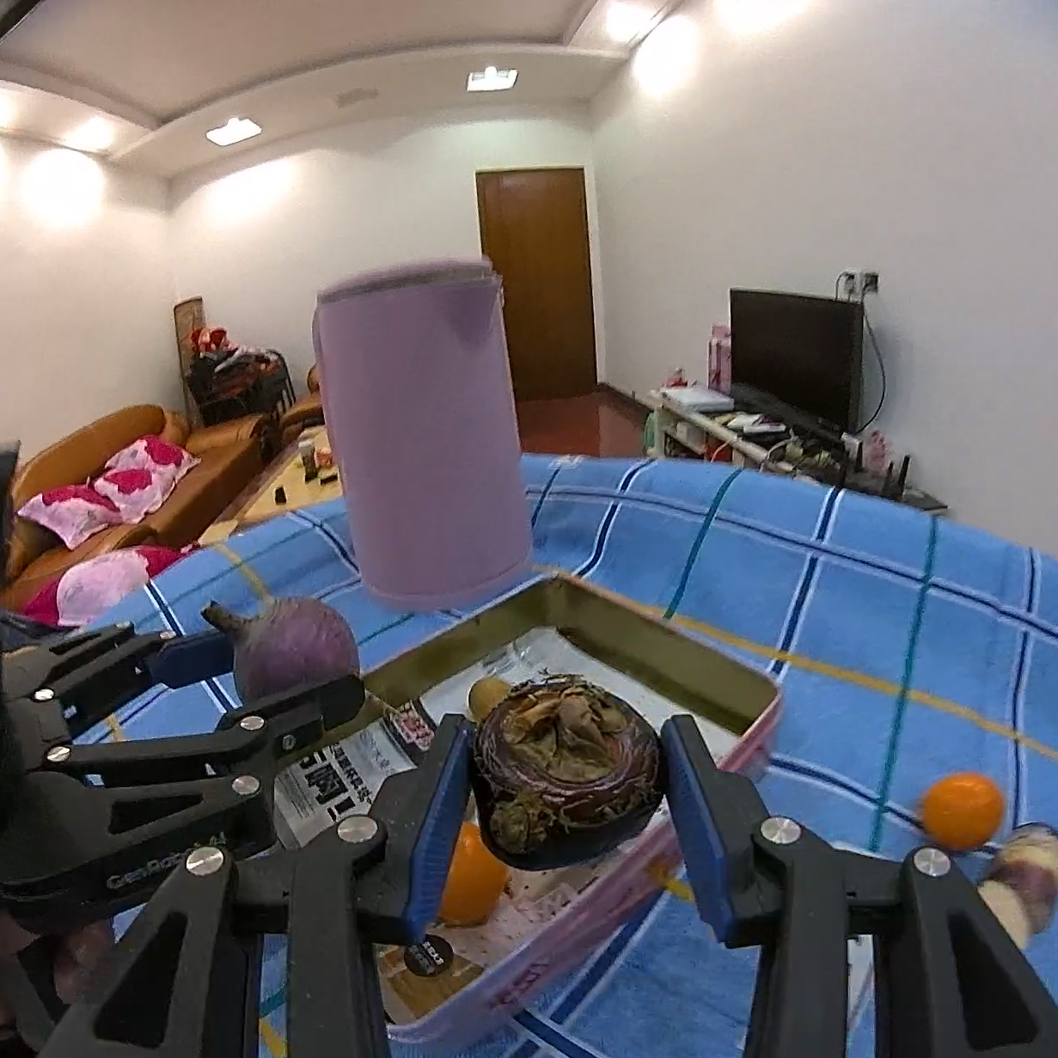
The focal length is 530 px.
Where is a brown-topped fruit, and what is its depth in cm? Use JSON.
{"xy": [567, 774], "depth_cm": 10.1}
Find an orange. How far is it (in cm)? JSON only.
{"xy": [963, 810], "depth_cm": 16.2}
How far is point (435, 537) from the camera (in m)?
0.33
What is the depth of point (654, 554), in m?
0.36
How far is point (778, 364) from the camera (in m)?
1.73
